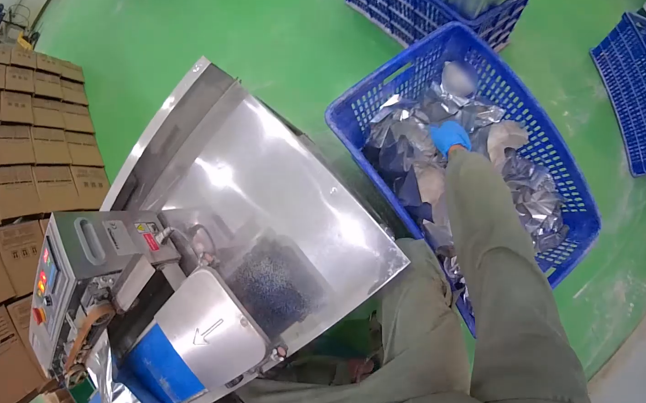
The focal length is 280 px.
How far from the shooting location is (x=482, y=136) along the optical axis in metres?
0.59

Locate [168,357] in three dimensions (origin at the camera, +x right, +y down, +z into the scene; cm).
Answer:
(-25.6, 26.0, 36.4)

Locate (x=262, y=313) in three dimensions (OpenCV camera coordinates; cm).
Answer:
(-11.0, 20.6, 47.8)

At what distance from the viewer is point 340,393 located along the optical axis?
42.8 cm

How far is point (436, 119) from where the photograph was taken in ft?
2.46

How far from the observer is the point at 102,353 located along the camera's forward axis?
1.183 ft

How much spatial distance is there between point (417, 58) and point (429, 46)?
4.5cm

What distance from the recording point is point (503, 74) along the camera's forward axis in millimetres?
501

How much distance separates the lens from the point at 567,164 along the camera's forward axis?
0.47m

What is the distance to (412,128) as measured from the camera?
657 mm

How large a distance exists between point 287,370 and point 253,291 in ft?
0.98

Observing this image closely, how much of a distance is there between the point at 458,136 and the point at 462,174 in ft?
0.52

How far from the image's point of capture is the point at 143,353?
372 millimetres

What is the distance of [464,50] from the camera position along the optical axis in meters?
0.57

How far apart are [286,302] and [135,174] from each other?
1.479 feet

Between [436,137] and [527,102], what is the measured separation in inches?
9.87

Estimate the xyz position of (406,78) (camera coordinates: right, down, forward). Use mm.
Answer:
(212, -309, 632)
